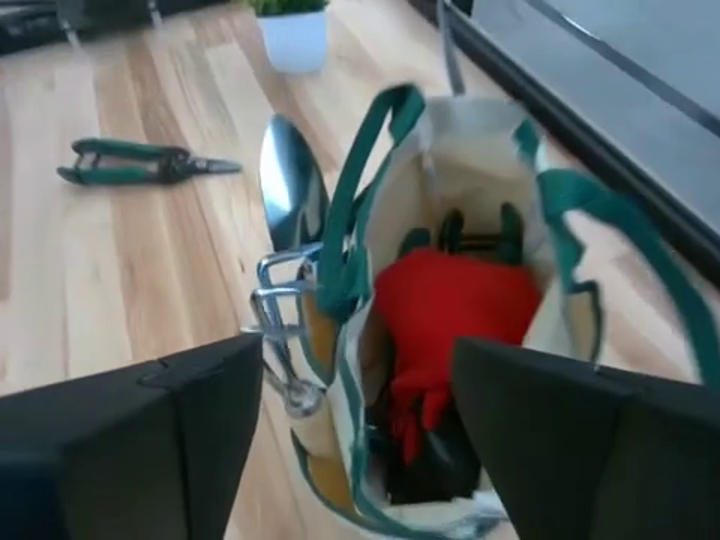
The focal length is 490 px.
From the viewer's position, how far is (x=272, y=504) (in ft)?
0.904

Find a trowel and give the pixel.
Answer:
(293, 180)

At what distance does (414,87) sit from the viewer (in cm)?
25.7

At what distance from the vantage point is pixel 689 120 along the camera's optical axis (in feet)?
6.235

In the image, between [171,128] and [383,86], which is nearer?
[171,128]

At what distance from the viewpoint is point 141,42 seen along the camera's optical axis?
0.585 metres

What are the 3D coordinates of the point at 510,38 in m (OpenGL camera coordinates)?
(0.663, 1.030, -2.236)

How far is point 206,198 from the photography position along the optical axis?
1.384 feet

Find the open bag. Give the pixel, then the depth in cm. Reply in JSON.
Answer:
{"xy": [462, 317], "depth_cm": 23.9}

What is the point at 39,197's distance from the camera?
1.385ft

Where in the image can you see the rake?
(279, 321)

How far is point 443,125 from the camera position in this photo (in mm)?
271

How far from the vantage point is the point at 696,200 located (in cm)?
166.3

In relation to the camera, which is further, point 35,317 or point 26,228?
point 26,228

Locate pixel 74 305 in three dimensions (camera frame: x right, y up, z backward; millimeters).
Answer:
(-219, -27, -354)

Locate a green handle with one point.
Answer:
[345,186]

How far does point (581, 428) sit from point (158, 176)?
432 mm

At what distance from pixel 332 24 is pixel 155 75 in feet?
0.736

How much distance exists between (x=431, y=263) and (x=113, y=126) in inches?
15.66

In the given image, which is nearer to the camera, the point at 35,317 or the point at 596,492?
the point at 596,492

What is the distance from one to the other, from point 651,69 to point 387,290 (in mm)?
2331
